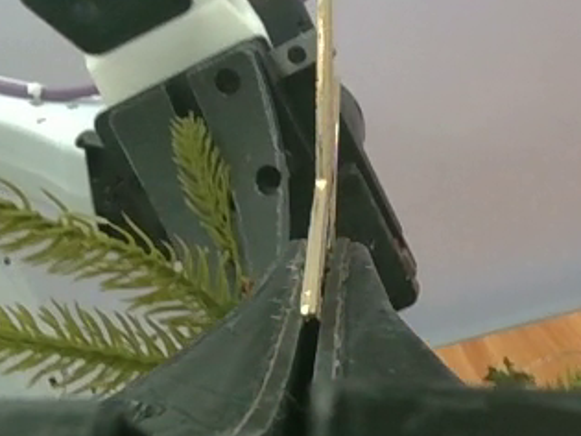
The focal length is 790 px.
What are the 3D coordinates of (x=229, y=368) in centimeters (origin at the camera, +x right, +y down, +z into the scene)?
(-0.6, 1.6, 8.9)

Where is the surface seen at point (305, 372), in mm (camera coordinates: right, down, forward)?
(2, 17, 92)

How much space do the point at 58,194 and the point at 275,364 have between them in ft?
1.13

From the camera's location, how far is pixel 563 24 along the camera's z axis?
2.652ft

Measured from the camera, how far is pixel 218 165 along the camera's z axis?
0.760 ft

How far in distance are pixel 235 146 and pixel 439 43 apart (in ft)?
2.04

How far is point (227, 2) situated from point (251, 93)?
35 mm

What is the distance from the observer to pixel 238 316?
0.11m

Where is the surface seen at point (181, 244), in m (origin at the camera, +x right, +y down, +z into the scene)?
(-0.031, 0.007, 0.232)

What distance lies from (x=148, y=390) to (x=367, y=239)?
17.2cm

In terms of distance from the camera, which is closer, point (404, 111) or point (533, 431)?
point (533, 431)

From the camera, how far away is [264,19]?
0.26m

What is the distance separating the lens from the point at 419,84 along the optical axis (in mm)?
822

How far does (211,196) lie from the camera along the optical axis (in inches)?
9.00

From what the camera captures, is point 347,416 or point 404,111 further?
point 404,111

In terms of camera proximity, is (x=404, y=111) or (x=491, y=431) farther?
(x=404, y=111)

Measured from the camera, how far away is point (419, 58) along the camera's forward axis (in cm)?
81.1

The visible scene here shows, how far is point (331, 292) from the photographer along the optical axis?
11.6 cm

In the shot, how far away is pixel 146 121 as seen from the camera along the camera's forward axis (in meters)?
0.24

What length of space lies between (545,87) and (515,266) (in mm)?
214

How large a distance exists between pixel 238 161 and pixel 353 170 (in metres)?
0.04
